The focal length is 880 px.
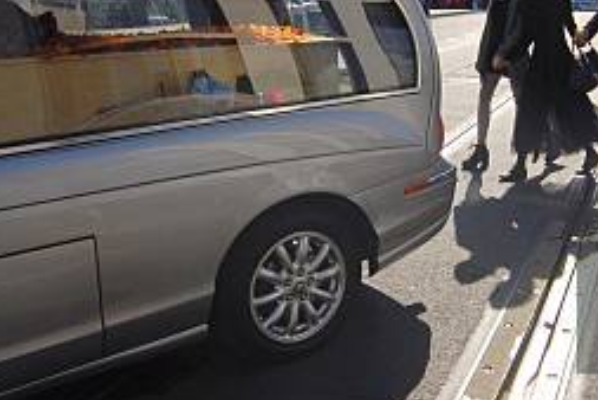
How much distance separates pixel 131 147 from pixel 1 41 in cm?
53

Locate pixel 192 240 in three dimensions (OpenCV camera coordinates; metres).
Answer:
(-0.38, 0.14, 3.37)

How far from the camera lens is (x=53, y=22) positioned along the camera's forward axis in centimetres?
312

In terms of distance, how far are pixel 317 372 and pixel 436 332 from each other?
0.67 m

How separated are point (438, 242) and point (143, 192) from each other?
270cm

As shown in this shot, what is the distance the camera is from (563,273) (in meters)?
4.84

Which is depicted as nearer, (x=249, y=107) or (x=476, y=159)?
(x=249, y=107)

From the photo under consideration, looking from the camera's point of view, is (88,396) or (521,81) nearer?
(88,396)

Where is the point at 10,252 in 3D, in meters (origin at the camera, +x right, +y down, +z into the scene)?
(-0.88, 0.16, 2.94)

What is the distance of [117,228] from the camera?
10.3 feet

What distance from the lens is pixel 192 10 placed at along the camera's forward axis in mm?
3420

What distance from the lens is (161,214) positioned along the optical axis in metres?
3.25

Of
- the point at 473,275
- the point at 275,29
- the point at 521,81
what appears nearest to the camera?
the point at 275,29

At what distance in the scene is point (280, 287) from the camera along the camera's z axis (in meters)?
3.72

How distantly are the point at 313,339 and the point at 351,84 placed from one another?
1.13m

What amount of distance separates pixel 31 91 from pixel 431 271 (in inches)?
102

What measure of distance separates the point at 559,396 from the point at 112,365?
1702 millimetres

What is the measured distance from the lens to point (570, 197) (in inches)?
258

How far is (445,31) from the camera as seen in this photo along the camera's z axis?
91.7ft

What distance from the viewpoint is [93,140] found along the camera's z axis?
10.3 ft

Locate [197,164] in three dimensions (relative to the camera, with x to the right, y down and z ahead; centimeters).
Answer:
(-36, -13, 332)

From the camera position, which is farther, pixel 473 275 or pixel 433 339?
pixel 473 275

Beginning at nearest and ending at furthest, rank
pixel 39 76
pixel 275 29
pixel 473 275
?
pixel 39 76
pixel 275 29
pixel 473 275
